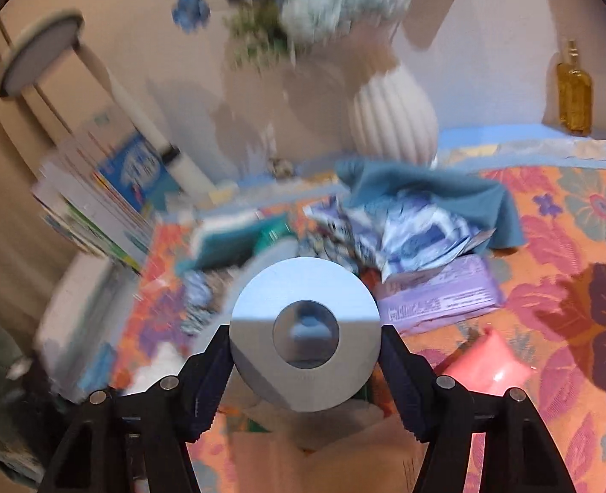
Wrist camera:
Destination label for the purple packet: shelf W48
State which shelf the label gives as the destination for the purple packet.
The purple packet should go to shelf W48.
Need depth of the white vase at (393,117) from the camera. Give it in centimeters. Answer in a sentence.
The distance between the lens and the white vase at (393,117) is 20.6 cm.
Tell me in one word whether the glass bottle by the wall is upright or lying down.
Upright
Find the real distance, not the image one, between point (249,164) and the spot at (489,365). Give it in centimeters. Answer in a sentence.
A straight line from point (249,164) to the spot at (489,365) would be 45.3 cm long.
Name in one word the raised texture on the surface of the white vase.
Ribbed
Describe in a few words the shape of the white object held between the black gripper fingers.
A round ring with a central hole
